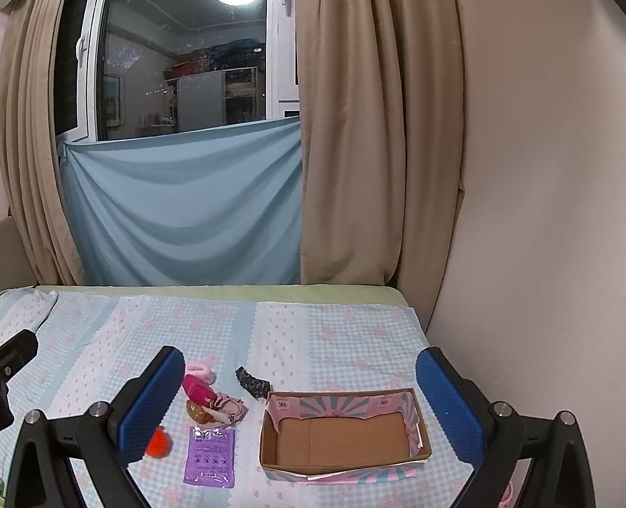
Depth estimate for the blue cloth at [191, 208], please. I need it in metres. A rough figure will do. It's 1.06 m away.
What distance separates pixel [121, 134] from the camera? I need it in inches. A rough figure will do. It's about 39 in away.
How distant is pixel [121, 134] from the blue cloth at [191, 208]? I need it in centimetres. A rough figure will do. My estimate is 57 cm.
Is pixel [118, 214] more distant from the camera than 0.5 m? yep
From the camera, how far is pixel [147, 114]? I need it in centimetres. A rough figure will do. The camera is 97 cm from pixel [147, 114].
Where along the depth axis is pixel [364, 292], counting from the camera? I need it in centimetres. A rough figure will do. It's about 100 cm away.
